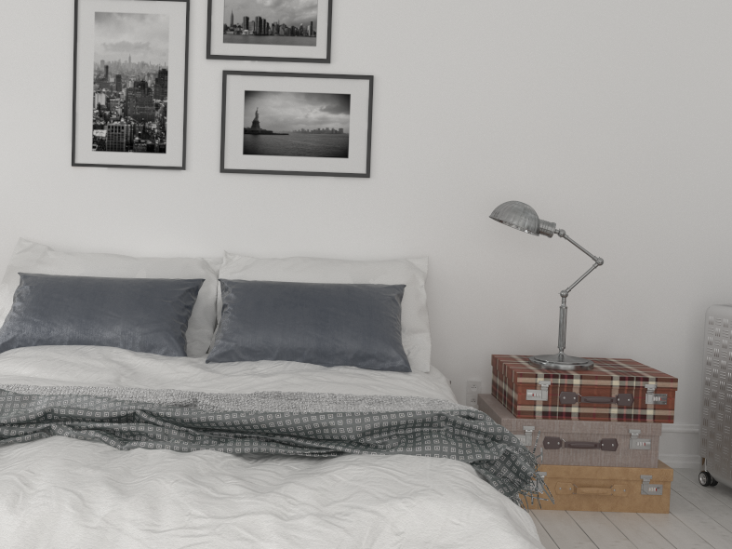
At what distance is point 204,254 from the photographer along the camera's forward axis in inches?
156

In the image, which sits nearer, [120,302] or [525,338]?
[120,302]

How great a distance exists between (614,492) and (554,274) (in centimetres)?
111

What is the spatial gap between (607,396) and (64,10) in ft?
9.87

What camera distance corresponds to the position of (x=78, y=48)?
3865 mm

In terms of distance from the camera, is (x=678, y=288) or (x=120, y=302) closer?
(x=120, y=302)

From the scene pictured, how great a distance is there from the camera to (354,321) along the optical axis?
3.37 meters

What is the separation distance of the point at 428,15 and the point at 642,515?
2.42 metres

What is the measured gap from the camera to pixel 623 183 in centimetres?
405

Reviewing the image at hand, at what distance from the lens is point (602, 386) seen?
3361 millimetres

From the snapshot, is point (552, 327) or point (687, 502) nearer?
point (687, 502)

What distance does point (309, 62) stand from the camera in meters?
3.93

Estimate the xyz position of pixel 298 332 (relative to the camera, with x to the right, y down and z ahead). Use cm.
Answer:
(-27, 23, 331)

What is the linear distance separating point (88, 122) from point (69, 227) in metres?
0.51

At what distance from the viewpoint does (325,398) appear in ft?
8.48

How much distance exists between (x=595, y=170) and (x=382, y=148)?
103 centimetres

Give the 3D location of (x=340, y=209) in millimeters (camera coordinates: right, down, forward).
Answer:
(-122, -312, 3978)

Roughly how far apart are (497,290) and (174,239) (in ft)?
5.19

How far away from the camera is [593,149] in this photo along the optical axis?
13.2ft

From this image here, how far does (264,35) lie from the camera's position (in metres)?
3.91

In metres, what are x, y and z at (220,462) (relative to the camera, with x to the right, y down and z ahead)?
(-0.36, 0.46, 2.01)
